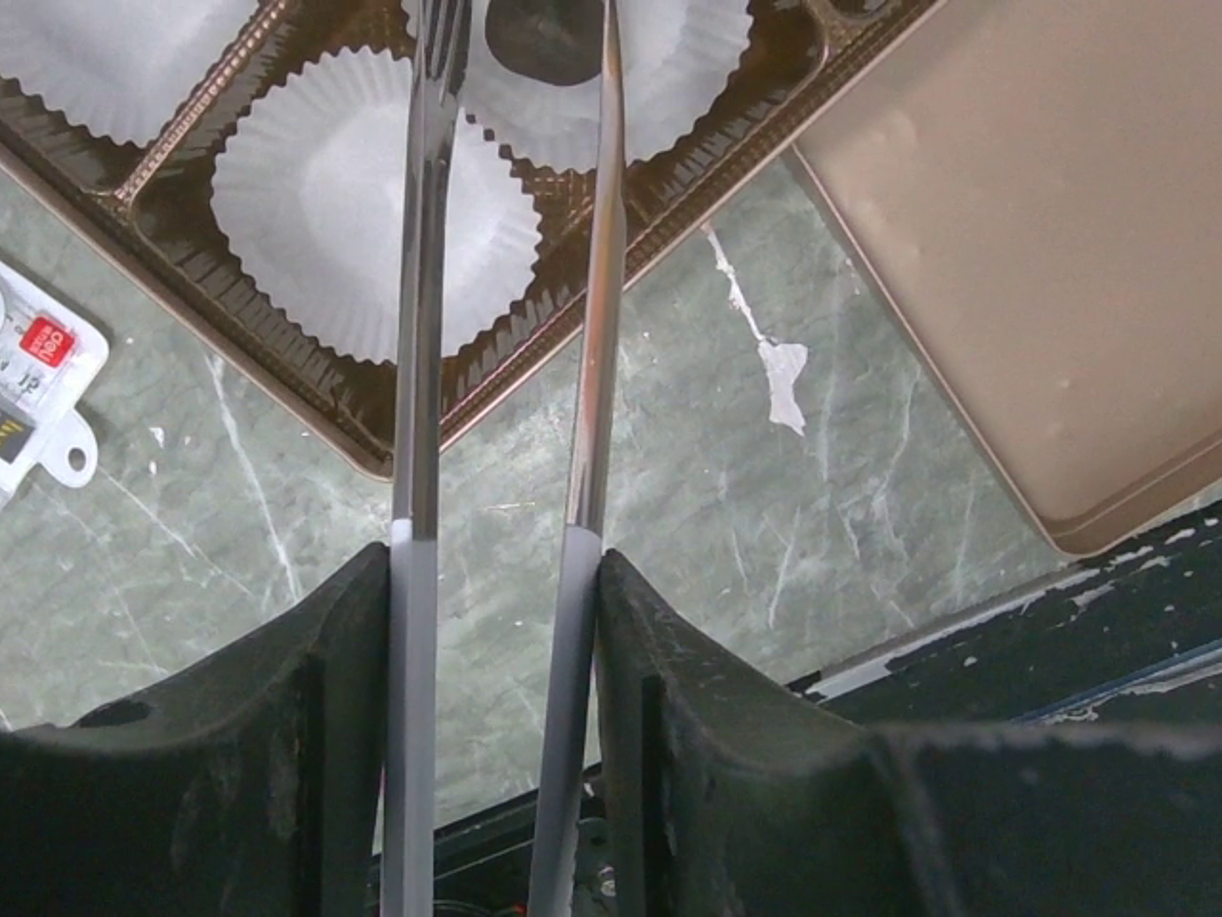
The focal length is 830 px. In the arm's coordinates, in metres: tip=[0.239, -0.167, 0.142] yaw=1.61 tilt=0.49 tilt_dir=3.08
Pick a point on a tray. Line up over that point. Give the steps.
Tray: pixel (126, 191)
Where the gripper would land: (496, 420)
Gap right in the image ≈ -0.090 m
Gap up in the image ≈ 0.057 m
Image right, in the arm's axes = (cos(yaw), sin(yaw)) = (cos(1.61), sin(1.61)) = (-0.039, 0.999)
Image up, in the arm's axes = (-sin(yaw), cos(yaw)) = (-0.999, -0.039)
Move = gap right * image right + gap up * image up = -0.090 * (-0.039, 0.999) + 0.057 * (-0.999, -0.039) = (-0.053, -0.092) m
Goal = tip + move = (0.239, -0.167) + (-0.053, -0.092) = (0.186, -0.259) m
Length of the move = sqrt((-0.053)^2 + (-0.092)^2) = 0.106 m
Already lined up (within 0.02 m)? 0.106 >= 0.02, so no
